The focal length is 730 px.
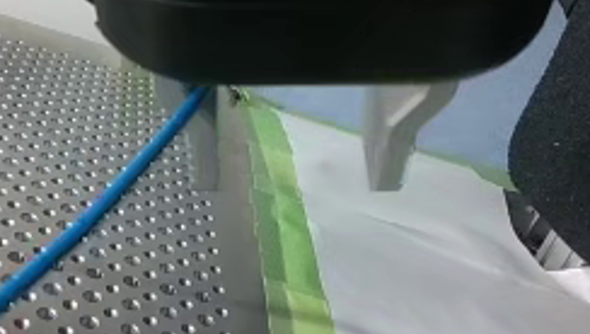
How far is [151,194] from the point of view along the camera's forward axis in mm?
482

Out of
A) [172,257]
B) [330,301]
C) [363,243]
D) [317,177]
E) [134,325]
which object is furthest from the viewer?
[317,177]

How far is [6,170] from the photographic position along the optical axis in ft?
1.440

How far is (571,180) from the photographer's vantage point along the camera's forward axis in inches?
29.09

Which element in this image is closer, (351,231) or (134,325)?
(134,325)

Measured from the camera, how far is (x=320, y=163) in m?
0.653

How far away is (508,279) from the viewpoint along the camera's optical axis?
0.642 meters

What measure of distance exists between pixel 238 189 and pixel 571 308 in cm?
30.9

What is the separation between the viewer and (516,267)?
2.232 ft

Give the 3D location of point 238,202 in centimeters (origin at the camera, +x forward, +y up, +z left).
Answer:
(52.1, -2.5, 4.0)

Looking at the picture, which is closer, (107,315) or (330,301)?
(107,315)

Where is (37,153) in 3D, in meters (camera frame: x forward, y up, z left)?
(0.472, 0.009, 0.169)

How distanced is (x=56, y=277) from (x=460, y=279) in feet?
1.096

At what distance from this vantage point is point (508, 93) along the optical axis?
1019 mm

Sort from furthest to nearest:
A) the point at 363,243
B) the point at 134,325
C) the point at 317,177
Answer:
1. the point at 317,177
2. the point at 363,243
3. the point at 134,325

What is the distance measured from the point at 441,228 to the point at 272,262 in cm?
24.8

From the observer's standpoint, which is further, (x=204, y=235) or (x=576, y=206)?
(x=576, y=206)

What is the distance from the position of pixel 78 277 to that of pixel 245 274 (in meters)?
0.105

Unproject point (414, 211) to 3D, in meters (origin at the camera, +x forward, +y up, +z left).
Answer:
(0.666, -0.040, -0.106)

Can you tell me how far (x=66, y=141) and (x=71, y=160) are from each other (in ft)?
0.094

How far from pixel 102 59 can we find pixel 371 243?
313 millimetres

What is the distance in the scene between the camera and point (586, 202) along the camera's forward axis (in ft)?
2.345

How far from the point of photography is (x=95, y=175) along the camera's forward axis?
18.75 inches
